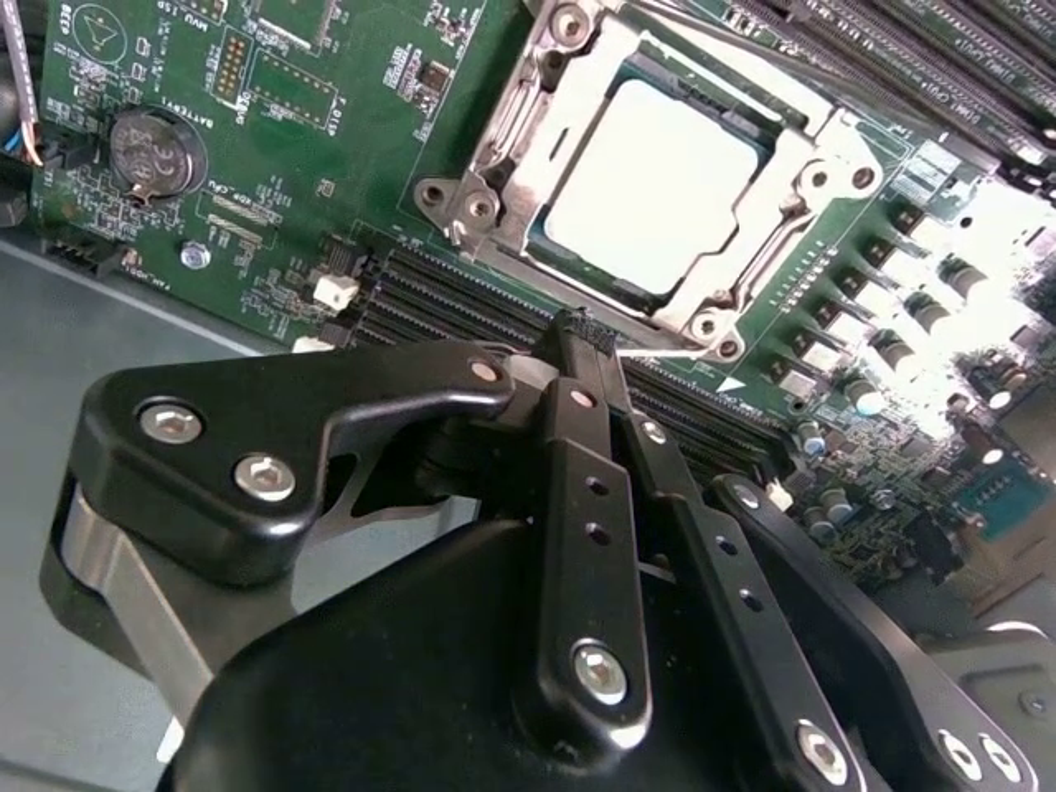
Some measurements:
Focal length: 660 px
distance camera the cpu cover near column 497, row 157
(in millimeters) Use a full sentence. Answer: Measured from the camera, the cpu cover near column 497, row 157 is 159mm away.
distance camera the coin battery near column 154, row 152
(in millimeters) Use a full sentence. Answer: Measured from the camera, the coin battery near column 154, row 152 is 161mm away.
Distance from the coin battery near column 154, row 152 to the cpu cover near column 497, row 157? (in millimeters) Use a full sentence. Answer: A straight line from the cpu cover near column 497, row 157 to the coin battery near column 154, row 152 would be 86mm long.
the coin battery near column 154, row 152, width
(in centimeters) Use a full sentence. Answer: A gripper closing on the coin battery near column 154, row 152 needs an opening of about 2.4cm.
